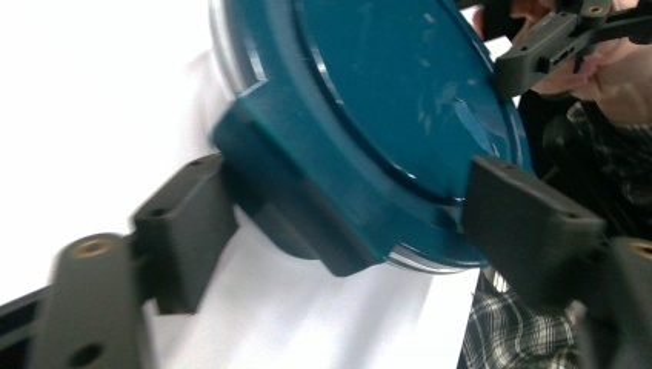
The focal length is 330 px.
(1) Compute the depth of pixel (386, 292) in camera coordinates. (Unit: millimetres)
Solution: The camera is 166 mm from pixel (386, 292).
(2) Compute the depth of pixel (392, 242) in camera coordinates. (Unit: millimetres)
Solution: The camera is 86 mm from pixel (392, 242).
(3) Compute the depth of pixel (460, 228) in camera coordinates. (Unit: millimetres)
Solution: The camera is 101 mm from pixel (460, 228).
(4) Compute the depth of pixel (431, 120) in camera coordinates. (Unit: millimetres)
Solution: The camera is 113 mm from pixel (431, 120).
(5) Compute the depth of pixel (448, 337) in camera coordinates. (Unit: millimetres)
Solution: The camera is 180 mm from pixel (448, 337).
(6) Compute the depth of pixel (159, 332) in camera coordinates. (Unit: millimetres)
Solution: The camera is 93 mm from pixel (159, 332).
